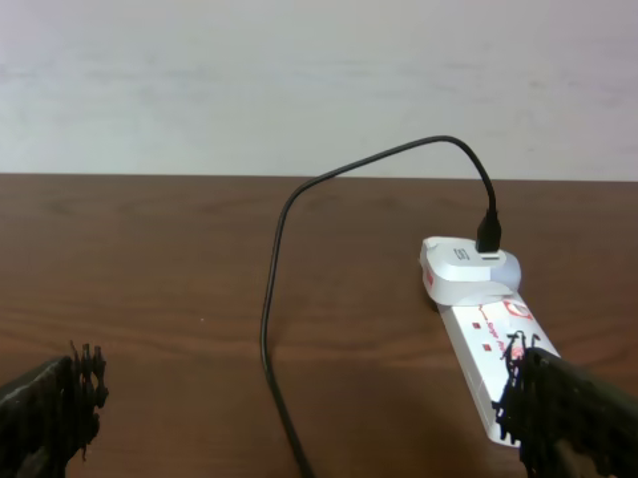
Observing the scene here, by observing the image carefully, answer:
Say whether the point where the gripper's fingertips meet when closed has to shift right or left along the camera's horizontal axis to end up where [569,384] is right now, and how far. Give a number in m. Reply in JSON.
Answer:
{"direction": "right", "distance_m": 0.050}

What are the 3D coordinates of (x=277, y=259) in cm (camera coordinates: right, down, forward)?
(-4.0, 2.0, 41.1)

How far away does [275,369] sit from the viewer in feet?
1.02

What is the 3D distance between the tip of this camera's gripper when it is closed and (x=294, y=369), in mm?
225

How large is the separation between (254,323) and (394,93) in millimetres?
367

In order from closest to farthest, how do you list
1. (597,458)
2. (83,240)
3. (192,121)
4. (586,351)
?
(597,458) < (586,351) < (83,240) < (192,121)

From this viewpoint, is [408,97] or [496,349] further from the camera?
[408,97]

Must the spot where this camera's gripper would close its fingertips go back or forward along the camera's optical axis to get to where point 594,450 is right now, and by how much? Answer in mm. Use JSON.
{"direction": "back", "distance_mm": 26}

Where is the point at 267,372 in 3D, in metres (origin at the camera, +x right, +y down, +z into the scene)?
(-0.037, 0.095, 0.307)

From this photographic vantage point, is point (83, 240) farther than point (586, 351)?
Yes

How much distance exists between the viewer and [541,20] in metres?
0.53

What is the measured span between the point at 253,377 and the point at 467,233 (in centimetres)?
29.1

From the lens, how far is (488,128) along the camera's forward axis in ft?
1.94

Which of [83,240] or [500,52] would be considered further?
[500,52]

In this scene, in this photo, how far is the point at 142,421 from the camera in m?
0.27

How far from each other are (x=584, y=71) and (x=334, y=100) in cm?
31.2

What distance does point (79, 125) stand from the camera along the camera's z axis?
0.58m

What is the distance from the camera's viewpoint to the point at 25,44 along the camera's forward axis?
1.723ft

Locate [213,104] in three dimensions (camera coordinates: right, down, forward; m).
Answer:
(-0.142, -0.181, 0.568)

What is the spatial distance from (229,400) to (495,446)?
0.551 ft

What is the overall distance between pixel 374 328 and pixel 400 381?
5.5cm

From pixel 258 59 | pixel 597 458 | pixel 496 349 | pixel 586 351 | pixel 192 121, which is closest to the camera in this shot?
pixel 597 458

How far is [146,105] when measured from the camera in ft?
1.86

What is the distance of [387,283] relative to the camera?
1.314ft

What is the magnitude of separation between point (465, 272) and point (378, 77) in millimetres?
323

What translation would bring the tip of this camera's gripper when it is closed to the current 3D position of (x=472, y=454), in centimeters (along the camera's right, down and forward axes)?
(9.7, 9.3, 16.5)

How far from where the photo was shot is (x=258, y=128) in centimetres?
58.6
